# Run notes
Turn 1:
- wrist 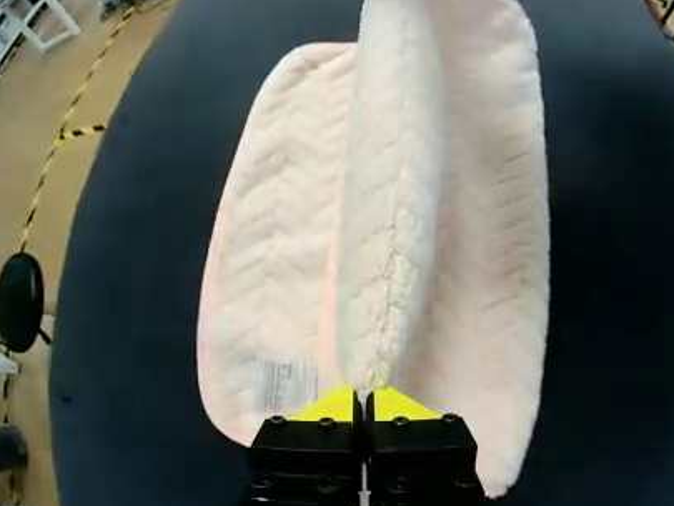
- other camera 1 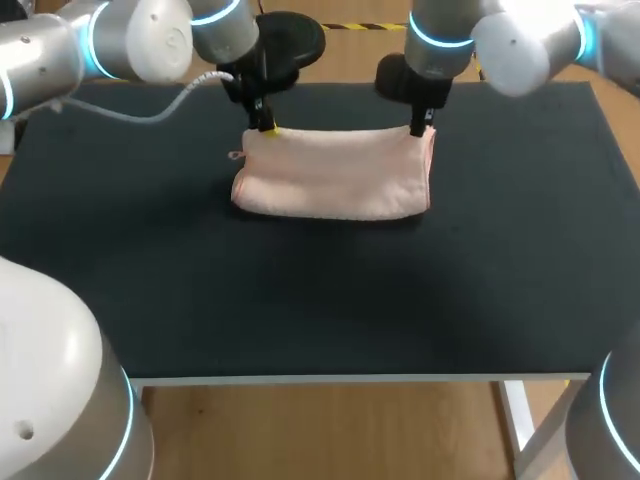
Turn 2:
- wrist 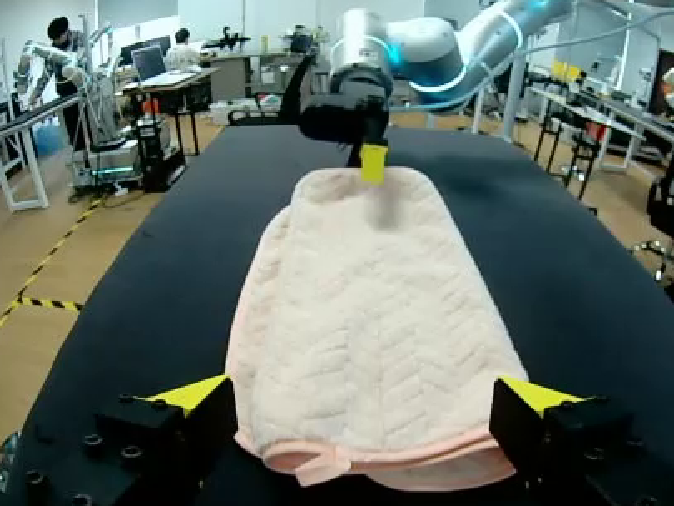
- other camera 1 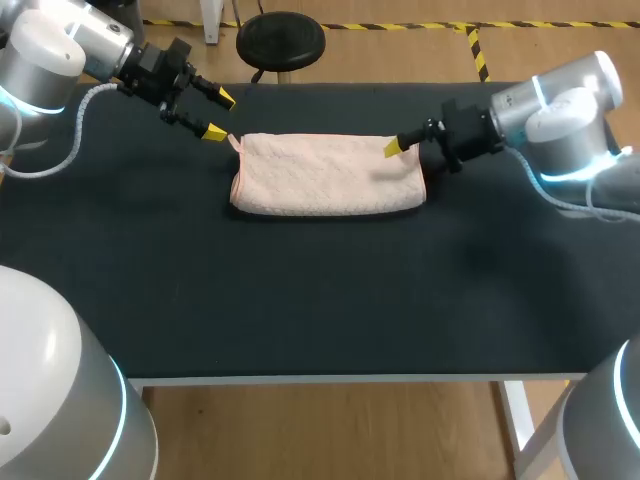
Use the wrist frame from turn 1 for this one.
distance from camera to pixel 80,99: 135 centimetres
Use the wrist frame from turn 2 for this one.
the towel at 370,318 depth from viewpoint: 26 centimetres
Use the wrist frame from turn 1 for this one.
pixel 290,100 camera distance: 25 centimetres
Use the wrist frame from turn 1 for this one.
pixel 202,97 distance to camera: 28 centimetres
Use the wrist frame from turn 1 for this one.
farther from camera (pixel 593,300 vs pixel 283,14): Pixel 283,14
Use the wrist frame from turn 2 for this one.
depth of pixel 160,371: 24 centimetres
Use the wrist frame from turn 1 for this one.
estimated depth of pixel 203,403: 20 centimetres
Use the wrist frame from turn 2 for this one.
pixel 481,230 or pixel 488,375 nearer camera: Pixel 488,375
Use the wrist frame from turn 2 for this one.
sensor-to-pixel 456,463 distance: 17 centimetres
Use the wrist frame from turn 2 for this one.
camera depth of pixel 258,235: 39 centimetres
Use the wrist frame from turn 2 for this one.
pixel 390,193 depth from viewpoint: 39 centimetres
